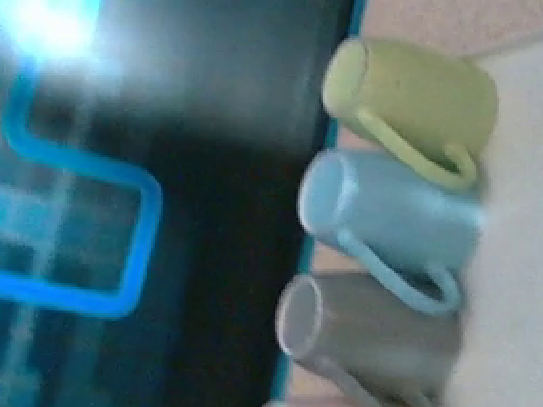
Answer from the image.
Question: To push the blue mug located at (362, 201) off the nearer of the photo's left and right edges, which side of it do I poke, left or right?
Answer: left

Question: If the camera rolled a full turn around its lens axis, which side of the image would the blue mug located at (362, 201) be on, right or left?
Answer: right

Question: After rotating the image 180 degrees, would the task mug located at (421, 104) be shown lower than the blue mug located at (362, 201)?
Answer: yes

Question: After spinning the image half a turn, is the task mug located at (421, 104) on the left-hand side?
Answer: yes

